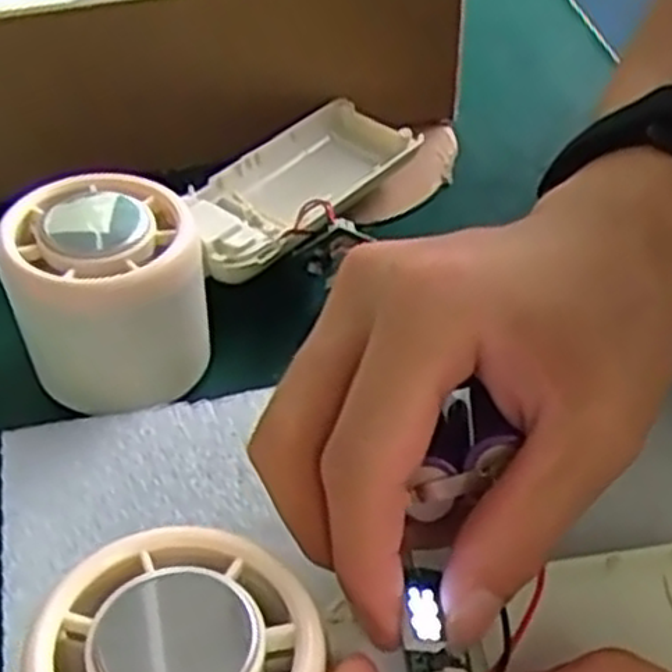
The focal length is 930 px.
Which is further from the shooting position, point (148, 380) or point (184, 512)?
point (148, 380)

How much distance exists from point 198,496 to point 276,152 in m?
0.151

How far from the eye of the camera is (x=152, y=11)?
0.339 m

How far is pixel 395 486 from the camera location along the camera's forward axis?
0.185 meters

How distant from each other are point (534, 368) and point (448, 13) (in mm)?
223

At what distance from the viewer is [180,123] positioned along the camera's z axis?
1.232 ft

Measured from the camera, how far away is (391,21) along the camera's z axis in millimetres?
365

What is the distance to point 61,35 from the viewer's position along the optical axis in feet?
1.100

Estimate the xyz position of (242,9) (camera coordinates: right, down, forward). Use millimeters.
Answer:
(-31, -114, 344)

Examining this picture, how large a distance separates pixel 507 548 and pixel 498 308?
2.01 inches

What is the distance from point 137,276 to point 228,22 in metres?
0.126

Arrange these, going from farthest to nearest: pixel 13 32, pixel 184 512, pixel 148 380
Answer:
pixel 13 32
pixel 148 380
pixel 184 512

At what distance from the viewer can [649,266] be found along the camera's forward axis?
0.217m

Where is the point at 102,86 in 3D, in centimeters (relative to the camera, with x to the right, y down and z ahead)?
(-8.3, -8.9, 35.6)

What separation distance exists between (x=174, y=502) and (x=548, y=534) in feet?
0.377

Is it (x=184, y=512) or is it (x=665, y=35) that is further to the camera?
(x=665, y=35)

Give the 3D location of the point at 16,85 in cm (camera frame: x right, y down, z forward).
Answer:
(-11.0, -8.6, 34.7)

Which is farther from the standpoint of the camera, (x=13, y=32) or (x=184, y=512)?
(x=13, y=32)

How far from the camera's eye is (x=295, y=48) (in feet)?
1.185

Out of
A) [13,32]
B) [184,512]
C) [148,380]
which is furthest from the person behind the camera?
[13,32]

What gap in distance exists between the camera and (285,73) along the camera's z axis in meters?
0.368

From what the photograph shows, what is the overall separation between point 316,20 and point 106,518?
0.199m

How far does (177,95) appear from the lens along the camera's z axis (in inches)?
14.41
